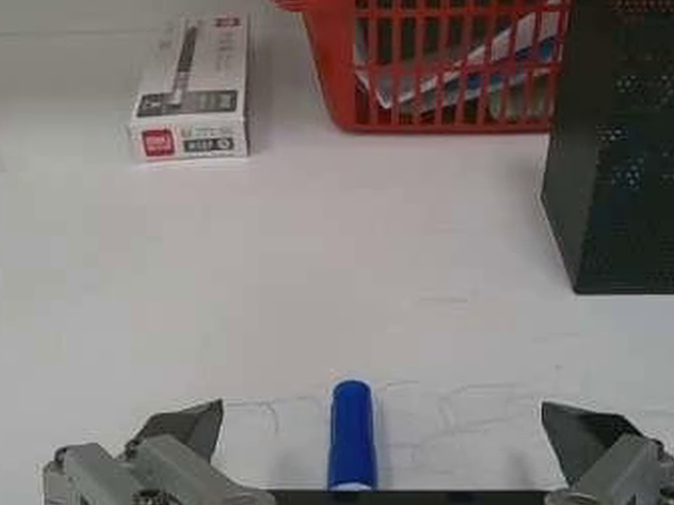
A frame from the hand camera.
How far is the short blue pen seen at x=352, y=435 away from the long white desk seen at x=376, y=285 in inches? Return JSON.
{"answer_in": 3.5}
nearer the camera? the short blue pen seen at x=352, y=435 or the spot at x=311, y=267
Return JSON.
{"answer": "short blue pen seen at x=352, y=435"}
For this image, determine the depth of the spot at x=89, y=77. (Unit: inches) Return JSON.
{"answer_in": 19.1}
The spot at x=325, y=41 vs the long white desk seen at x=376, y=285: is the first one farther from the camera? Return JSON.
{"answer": true}
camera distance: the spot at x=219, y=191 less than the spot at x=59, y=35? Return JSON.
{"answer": true}
